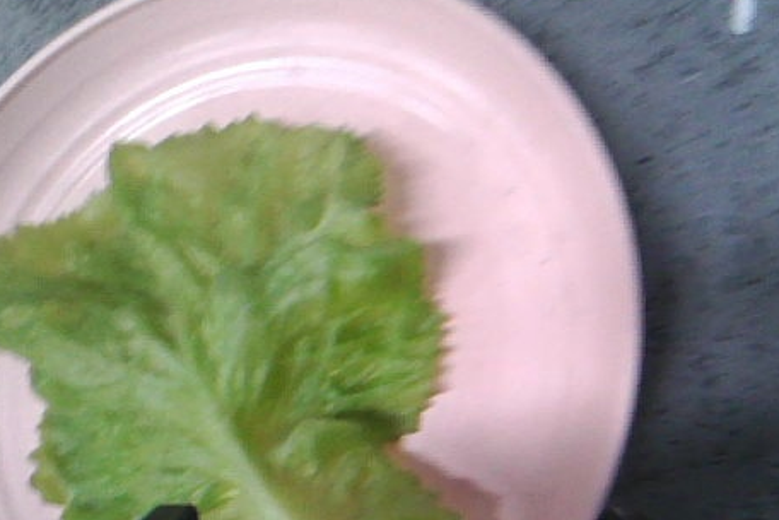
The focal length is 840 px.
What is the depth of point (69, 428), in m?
0.215
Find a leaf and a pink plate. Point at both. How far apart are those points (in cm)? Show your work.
Leaf: pixel (224, 325), depth ≈ 20.8 cm
Pink plate: pixel (506, 183), depth ≈ 21.0 cm
Offset across the image ≈ 7.8 cm
Depth offset = 21.0 - 20.8 = 0.2 cm
Distance = sqrt(offset across the image^2 + depth offset^2) = sqrt(7.8^2 + 0.2^2) = 7.8 cm
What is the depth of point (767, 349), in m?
0.197
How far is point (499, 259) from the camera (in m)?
0.210
